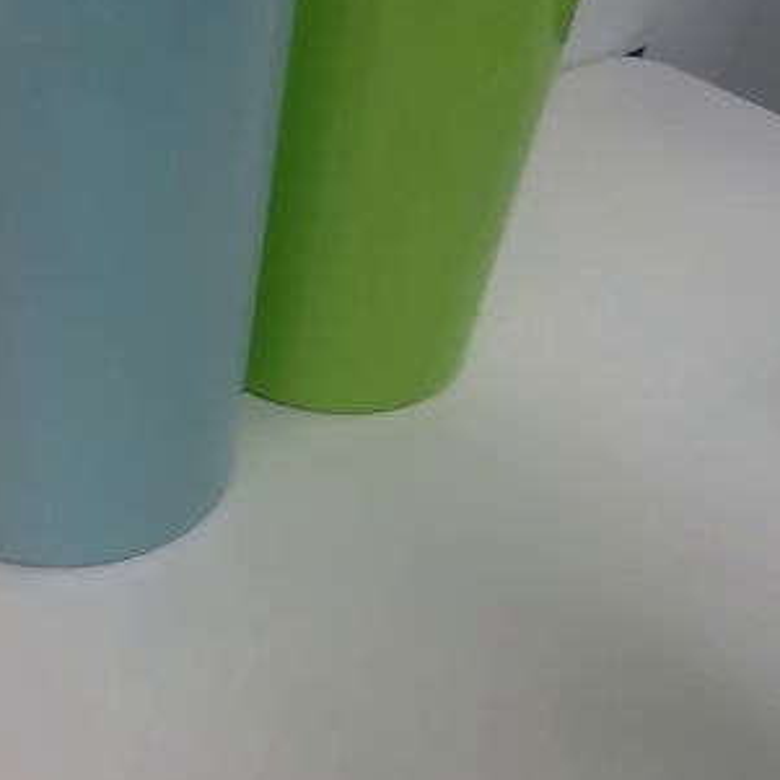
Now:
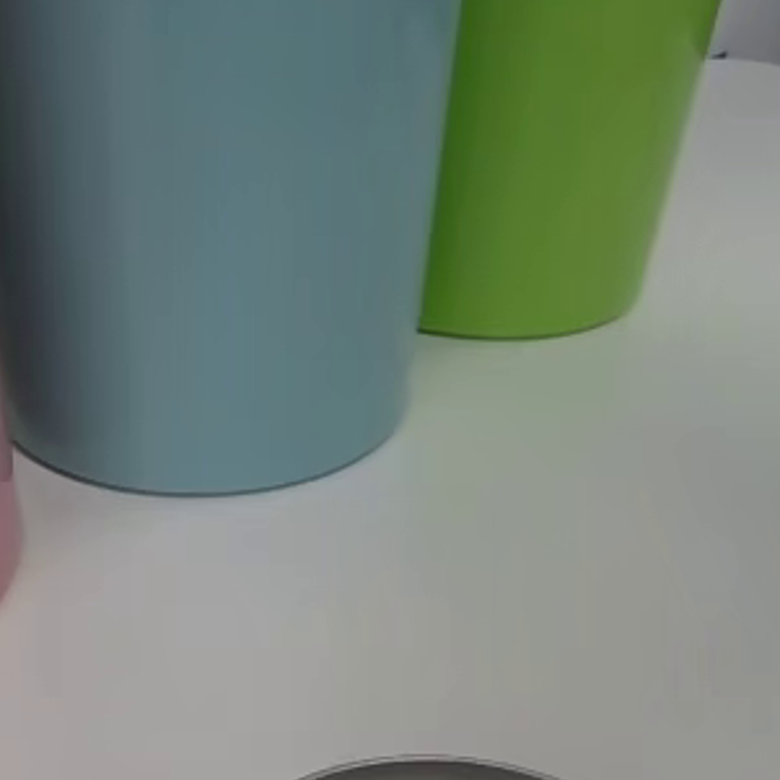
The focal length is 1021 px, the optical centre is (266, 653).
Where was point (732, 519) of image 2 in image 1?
[459, 621]
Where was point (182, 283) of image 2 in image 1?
[23, 426]
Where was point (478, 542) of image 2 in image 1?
[255, 629]
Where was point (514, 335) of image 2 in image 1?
[341, 407]
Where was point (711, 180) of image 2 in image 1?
[575, 222]
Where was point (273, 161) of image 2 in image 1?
[92, 352]
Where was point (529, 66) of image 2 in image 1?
[351, 210]
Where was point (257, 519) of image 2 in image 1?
[87, 591]
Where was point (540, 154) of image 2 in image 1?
[360, 276]
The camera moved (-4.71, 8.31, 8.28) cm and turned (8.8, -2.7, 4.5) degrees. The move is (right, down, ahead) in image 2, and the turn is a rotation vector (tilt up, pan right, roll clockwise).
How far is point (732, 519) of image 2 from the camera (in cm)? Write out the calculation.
In image 1: (459, 621)
Lens distortion: small
Without the rotation = (459, 621) rotated by (-8.8, 2.7, -4.5) degrees = (514, 762)
Shift in y = 762 - 519 = 243 px
Pixels from centre = 762 - 653 = 109 px
Depth = (focal length * move down - pixels from centre * move ahead) / shift = (1021 * 8.31 - 109 * 8.28) / 243 = (8484.51 - 902.52) / 243 = 7581.99 / 243 = 31.2 cm
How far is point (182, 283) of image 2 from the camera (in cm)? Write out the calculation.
In image 1: (23, 426)
Lens distortion: small
Without the rotation = (23, 426) rotated by (-8.8, 2.7, -4.5) degrees = (67, 605)
Shift in y = 605 - 283 = 322 px
Pixels from centre = 605 - 653 = -48 px
Depth = (focal length * move down - pixels from centre * move ahead) / shift = (1021 * 8.31 - (-48) * 8.28) / 322 = (8484.51 - (-397.44)) / 322 = 8881.95 / 322 = 27.6 cm
